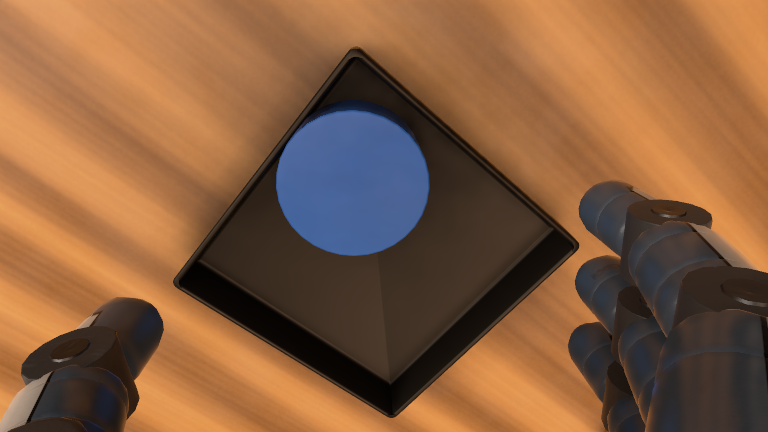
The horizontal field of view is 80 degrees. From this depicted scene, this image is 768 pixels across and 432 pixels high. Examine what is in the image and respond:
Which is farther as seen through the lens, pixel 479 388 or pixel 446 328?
pixel 479 388

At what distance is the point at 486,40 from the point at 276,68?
96mm

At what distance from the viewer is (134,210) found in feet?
0.758

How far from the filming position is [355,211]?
199mm

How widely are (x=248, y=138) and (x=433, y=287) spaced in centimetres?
12.4

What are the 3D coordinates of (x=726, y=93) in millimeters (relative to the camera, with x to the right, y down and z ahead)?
(165, -59, 220)

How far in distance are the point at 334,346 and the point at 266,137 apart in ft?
0.408

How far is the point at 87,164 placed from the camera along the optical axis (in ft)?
0.726

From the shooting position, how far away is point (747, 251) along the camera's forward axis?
253 mm

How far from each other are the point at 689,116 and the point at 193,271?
0.258m

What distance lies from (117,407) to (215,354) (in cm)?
17.8

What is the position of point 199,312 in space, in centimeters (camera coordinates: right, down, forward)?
(-10.3, 5.4, 25.5)

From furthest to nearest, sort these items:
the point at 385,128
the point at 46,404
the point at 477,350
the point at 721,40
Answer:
1. the point at 477,350
2. the point at 721,40
3. the point at 385,128
4. the point at 46,404

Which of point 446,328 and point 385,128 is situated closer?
point 385,128

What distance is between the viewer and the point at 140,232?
236 millimetres

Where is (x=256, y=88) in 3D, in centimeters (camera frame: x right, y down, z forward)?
(-5.9, -5.9, 21.1)

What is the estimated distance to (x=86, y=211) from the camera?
23.0cm

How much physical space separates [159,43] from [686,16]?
9.32 inches

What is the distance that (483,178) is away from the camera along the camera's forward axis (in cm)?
22.7

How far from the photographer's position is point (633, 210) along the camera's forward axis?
102 millimetres

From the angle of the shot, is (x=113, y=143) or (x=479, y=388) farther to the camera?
(x=479, y=388)

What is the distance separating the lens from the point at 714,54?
0.212 m

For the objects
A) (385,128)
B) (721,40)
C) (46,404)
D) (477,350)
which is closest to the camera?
(46,404)
